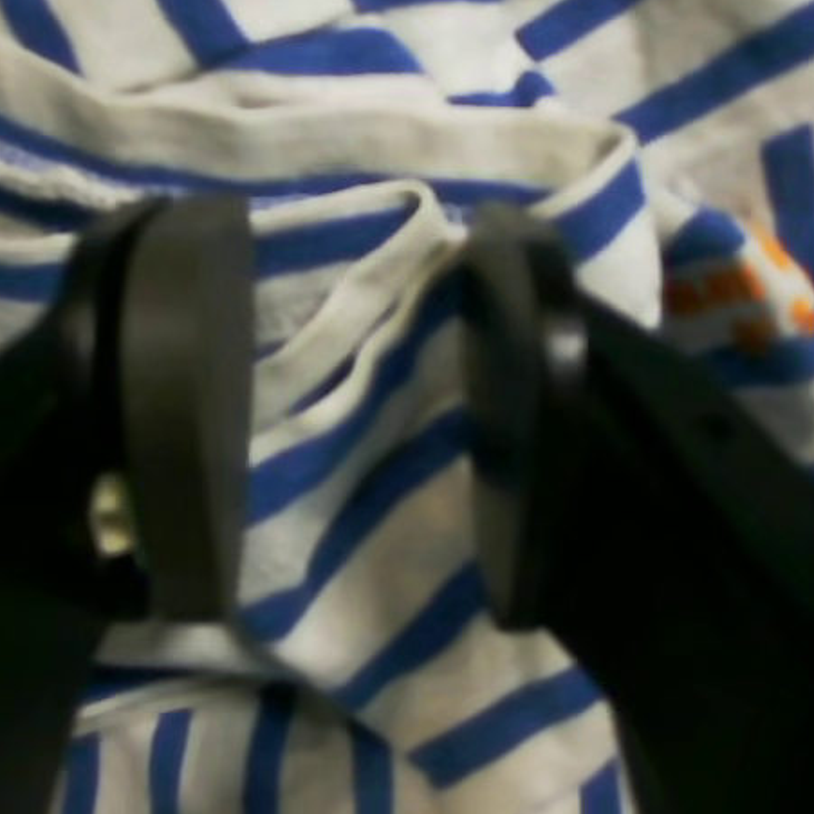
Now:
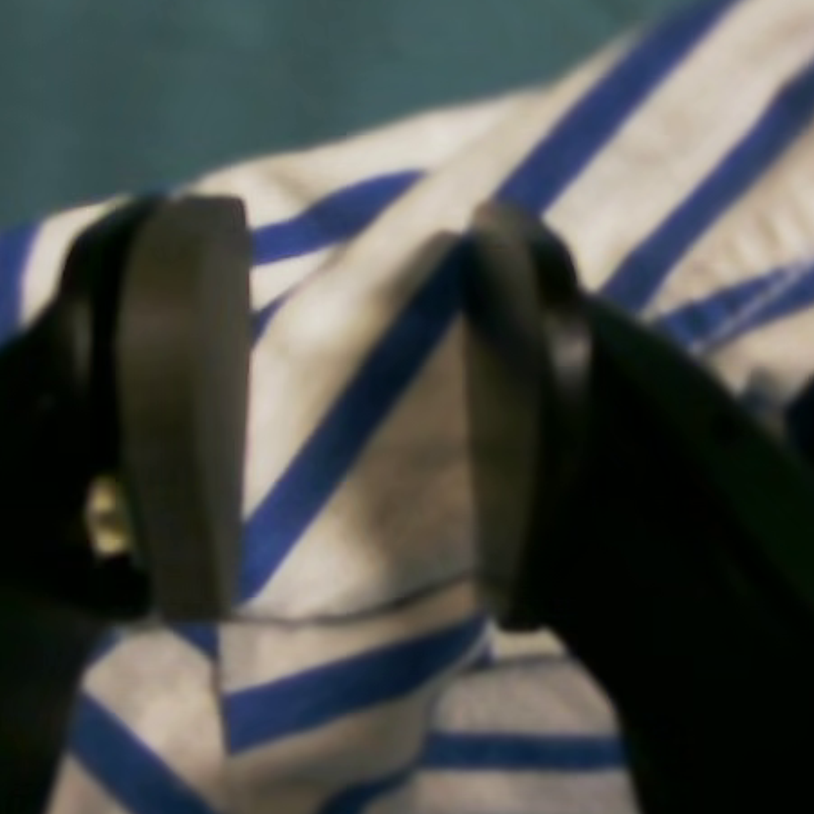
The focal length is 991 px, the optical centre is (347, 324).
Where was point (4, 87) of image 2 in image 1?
out of view
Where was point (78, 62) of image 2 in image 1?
out of view
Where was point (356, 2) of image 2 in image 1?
out of view
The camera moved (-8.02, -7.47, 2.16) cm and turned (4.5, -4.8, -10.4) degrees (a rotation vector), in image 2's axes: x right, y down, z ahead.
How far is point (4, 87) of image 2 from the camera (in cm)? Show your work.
In image 1: out of view, so can't triangulate
Estimated depth ≈ 18.4 cm
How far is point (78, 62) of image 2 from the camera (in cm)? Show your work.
In image 1: out of view, so can't triangulate
Estimated depth ≈ 18.0 cm
